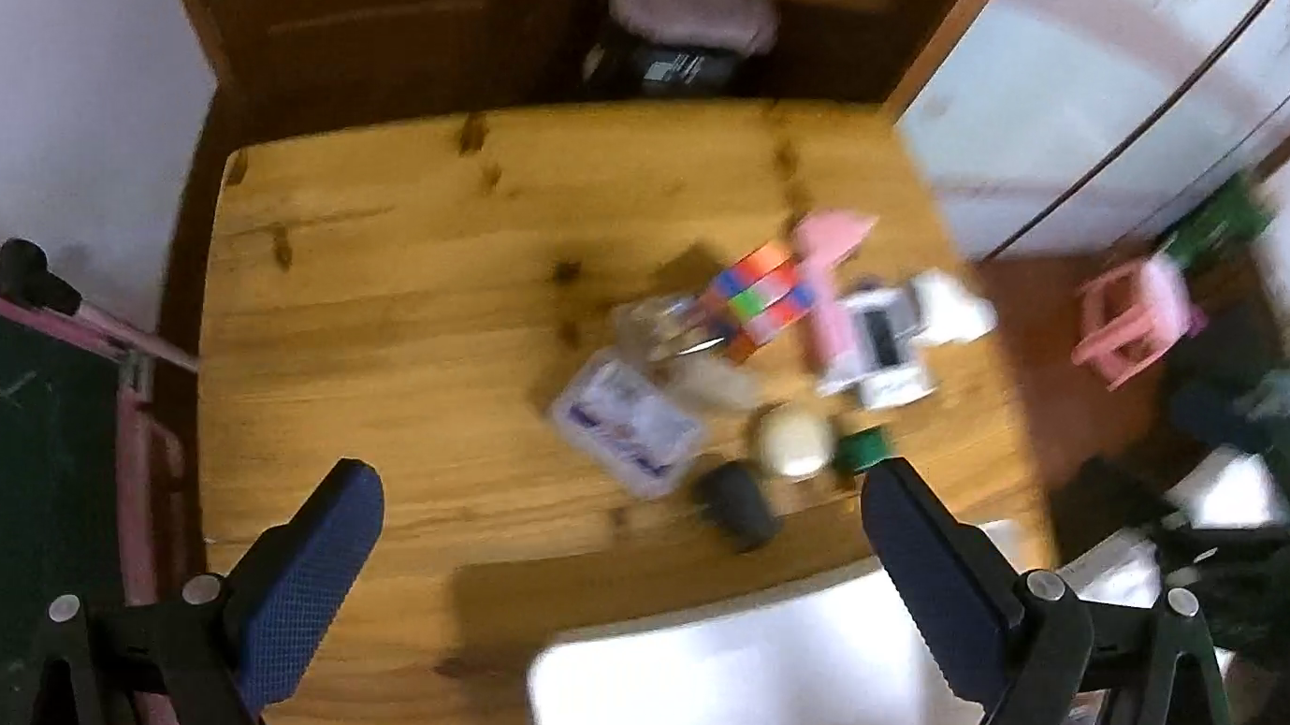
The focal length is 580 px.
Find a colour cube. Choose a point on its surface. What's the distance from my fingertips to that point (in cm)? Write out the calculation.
Where the fingertips would meet: at (615, 451), depth ≈ 13.1 cm
Colour cube: at (757, 297), depth ≈ 36.9 cm
Forward = object depth − fingertip depth = 36.9 − 13.1 = 23.8 cm
Right of the fingertips ≈ 9.2 cm
Down from the fingertips ≈ -3.8 cm
Straight-line distance = √(forward² + right² + down²) = √(23.8² + 9.2² + (-3.8)²) = 25.8 cm
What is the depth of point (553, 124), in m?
0.47
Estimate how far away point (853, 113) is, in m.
0.54
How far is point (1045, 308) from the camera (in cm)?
135.3
